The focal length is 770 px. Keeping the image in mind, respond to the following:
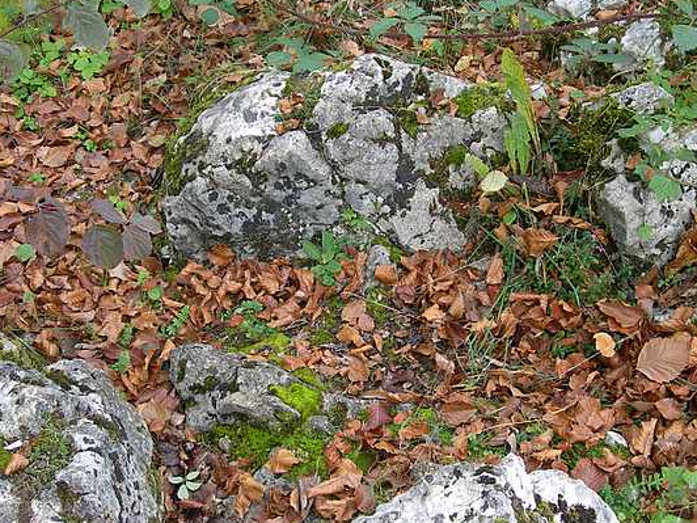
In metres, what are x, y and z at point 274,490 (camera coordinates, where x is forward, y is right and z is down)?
(3.42, -0.33, 1.01)

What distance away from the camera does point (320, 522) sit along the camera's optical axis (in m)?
3.20

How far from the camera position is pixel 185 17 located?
6.35m

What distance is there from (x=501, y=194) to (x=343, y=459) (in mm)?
1706

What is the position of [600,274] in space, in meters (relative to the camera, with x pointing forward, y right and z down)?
(3.89, 1.28, 0.07)

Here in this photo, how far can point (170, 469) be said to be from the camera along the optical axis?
3.64m

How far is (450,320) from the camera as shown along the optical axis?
13.2ft

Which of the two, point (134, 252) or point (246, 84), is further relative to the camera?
point (246, 84)

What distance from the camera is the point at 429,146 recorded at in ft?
14.6

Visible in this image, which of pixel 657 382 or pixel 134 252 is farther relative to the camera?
pixel 657 382

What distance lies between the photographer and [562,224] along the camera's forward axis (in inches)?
158

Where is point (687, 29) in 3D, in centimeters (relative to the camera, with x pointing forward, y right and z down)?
(292, 129, -89)

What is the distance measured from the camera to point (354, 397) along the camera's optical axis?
375 cm

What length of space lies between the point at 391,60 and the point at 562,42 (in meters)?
1.24

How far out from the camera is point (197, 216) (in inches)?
183

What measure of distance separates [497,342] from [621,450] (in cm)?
82

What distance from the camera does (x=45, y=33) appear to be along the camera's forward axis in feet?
21.1

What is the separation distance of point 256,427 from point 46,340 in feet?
4.74

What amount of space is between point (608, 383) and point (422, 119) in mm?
1830

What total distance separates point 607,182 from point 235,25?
346cm

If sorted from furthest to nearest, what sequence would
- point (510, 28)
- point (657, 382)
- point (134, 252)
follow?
1. point (510, 28)
2. point (657, 382)
3. point (134, 252)

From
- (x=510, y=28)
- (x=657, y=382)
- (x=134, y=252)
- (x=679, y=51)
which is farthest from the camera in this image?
(x=510, y=28)

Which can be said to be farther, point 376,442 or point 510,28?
point 510,28
